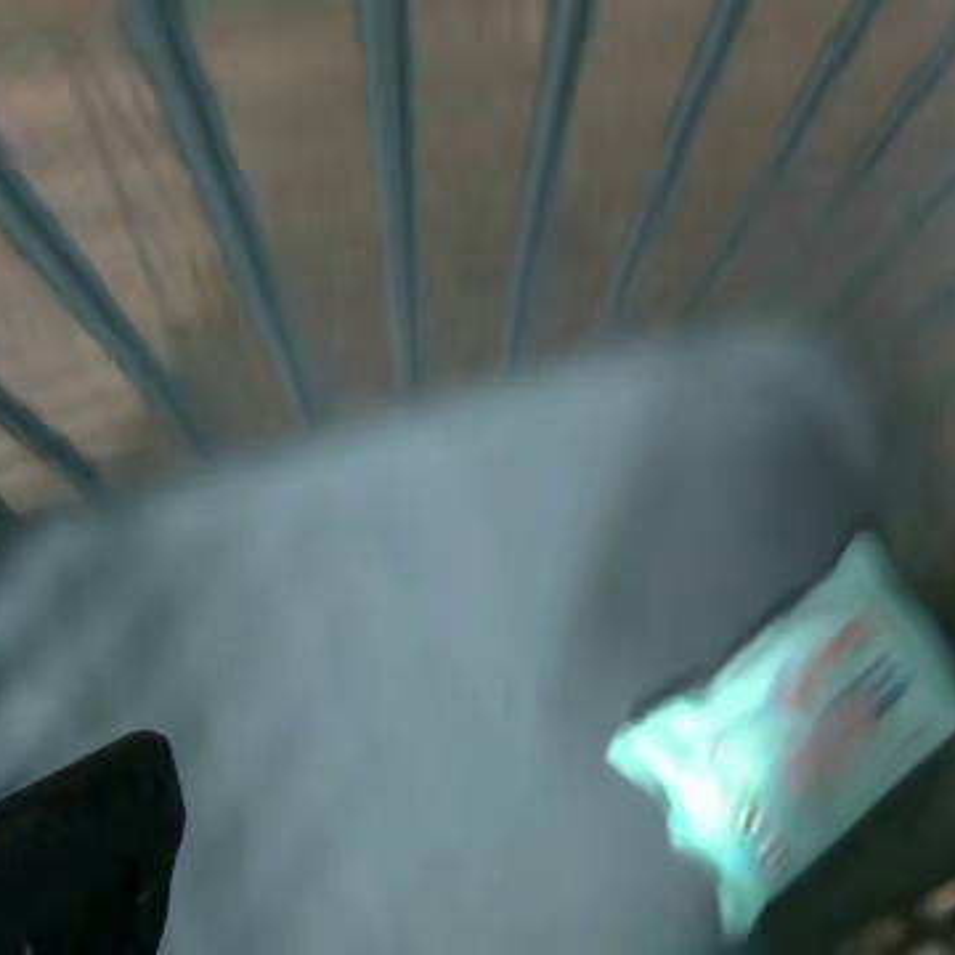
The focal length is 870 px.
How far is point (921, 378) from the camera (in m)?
0.323
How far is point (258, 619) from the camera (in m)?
0.298
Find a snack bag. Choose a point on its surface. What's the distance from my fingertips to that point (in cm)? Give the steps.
Where the fingertips would meet: at (577, 784), depth: about 9.5 cm
Snack bag: at (770, 754), depth: about 30.3 cm
Ahead = object depth - fingertip depth = 30.3 - 9.5 = 20.8 cm
Right of the fingertips: about 6.6 cm
Down from the fingertips: about 6.3 cm
Distance = sqrt(ahead^2 + right^2 + down^2) = sqrt(20.8^2 + 6.6^2 + 6.3^2) = 22.7 cm
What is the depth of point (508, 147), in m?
0.193
